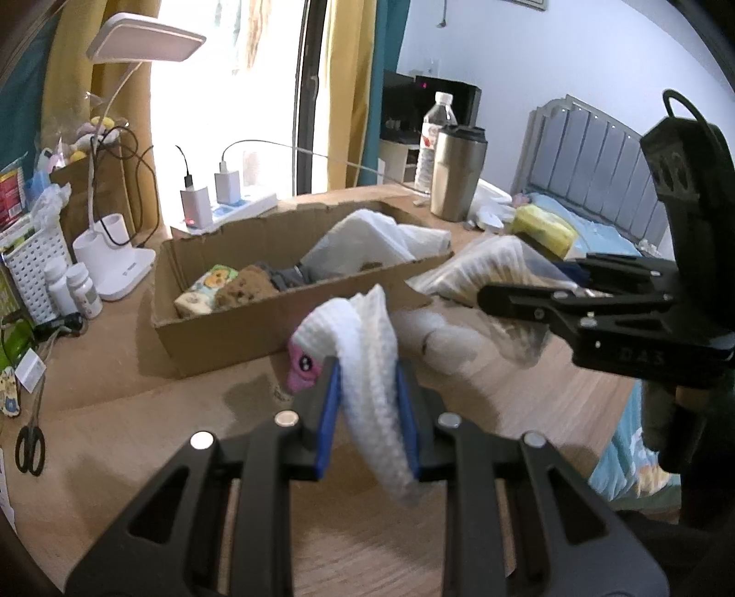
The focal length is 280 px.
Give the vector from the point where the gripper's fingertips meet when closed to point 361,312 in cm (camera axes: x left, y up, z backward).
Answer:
(0.2, 2.7, -0.7)

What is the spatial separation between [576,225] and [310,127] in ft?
5.277

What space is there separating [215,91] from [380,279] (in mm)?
1734

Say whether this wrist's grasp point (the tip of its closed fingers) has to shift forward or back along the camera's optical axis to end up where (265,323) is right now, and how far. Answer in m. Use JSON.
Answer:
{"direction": "forward", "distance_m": 0.060}

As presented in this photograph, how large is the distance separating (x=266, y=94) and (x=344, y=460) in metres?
1.732

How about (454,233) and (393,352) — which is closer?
(393,352)

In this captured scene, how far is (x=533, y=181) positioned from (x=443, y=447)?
229.8 centimetres

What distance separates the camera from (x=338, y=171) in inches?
40.09

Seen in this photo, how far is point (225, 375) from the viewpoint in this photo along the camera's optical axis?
200mm

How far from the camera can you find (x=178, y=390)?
0.180m

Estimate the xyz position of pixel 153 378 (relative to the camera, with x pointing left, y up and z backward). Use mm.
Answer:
(180, -69, -182)

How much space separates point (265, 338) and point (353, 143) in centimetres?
102.4

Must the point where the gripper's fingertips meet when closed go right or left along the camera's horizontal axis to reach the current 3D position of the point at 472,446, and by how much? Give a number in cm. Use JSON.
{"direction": "right", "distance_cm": 2.9}

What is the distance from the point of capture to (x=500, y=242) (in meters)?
0.160

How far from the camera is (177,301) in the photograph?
0.214m

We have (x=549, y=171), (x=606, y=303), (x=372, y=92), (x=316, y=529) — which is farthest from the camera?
(x=549, y=171)

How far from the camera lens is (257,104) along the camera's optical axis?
1249 millimetres

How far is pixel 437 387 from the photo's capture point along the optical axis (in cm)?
21.3

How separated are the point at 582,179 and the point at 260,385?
2.387 m

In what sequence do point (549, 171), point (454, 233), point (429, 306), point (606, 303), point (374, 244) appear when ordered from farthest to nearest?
point (549, 171) → point (454, 233) → point (429, 306) → point (374, 244) → point (606, 303)

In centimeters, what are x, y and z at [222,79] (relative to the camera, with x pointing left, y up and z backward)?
(81.3, 124.0, -108.4)

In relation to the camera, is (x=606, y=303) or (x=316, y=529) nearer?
(x=606, y=303)

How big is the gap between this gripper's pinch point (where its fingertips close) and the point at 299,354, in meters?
0.081

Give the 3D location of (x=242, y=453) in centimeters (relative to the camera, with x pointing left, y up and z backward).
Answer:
(3.5, -4.5, -6.6)

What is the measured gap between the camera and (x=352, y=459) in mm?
163

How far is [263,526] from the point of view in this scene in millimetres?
40

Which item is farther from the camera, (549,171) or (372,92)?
(549,171)
